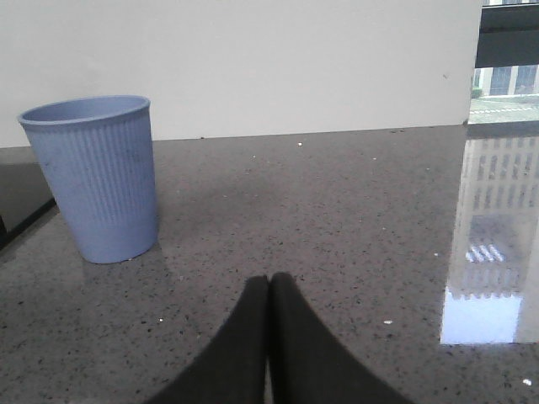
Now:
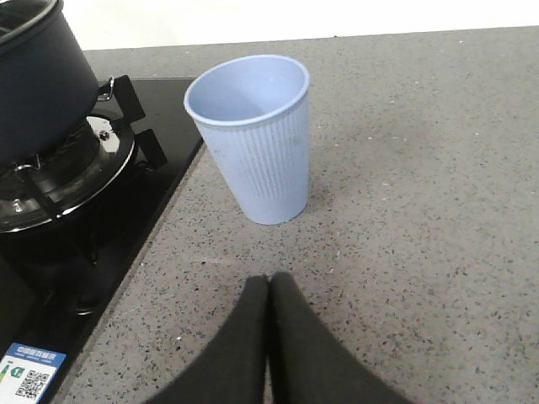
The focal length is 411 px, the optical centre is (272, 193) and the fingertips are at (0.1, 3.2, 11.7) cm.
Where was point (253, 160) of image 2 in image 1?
[86, 170]
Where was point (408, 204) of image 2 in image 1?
[254, 236]
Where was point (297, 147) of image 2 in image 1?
[137, 165]
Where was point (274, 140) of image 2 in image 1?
[110, 149]
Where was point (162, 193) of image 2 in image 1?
out of view
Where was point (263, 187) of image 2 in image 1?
[99, 207]
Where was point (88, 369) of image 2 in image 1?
out of view
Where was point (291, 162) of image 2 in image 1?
[131, 180]
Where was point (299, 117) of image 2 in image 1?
[137, 130]
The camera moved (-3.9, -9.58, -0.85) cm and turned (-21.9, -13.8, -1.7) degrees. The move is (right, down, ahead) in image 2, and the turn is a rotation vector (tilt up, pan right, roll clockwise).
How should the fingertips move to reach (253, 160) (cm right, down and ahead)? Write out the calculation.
Same point in image 1: (86, 170)
Lens distortion: small
With the camera's turn undone = (86, 170) rotated by (21.9, 13.8, 1.7) degrees = (187, 4)
Disparity in y = 4 - 160 = -156 px
Pixels from centre = 4 - 193 = -189 px
Depth = (focal length * move down - pixels from centre * move ahead) / disparity = (411 * (-9.58) - (-189) * (-0.85)) / (-156) = (-3937.38 - 160.65) / (-156) = -4098.03 / (-156) = 26.3 cm
Right of the camera = (x - centre x) * depth / focal length = (253 - 272) * 26.3 / 411 = -1.2 cm
Down from the camera = (y - centre y) * depth / focal length = (160 - 193) * 26.3 / 411 = -2.1 cm
From the fingertips = (right, down, depth) - fingertips = (-1.2, -2.1, 26.3) - (0.1, 3.2, 11.7) = (-1.3, -5.3, 14.6) cm
Between the fingers? no
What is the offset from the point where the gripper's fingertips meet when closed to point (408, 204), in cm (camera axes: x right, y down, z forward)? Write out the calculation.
Same point in image 1: (254, 236)
Lens distortion: small
With the camera's turn undone = (254, 236) rotated by (21.9, 13.8, 1.7) degrees = (358, 75)
Disparity in y = 75 - 204 = -129 px
Pixels from centre = 75 - 193 = -118 px
Depth = (focal length * move down - pixels from centre * move ahead) / disparity = (411 * (-9.58) - (-118) * (-0.85)) / (-129) = (-3937.38 - 100.3) / (-129) = -4037.68 / (-129) = 31.3 cm
Right of the camera: about 10.2 cm
Down from the camera: about 0.8 cm
From the fingertips = (right, down, depth) - fingertips = (10.2, 0.8, 31.3) - (0.1, 3.2, 11.7) = (10.1, -2.4, 19.6) cm
Between the fingers? no
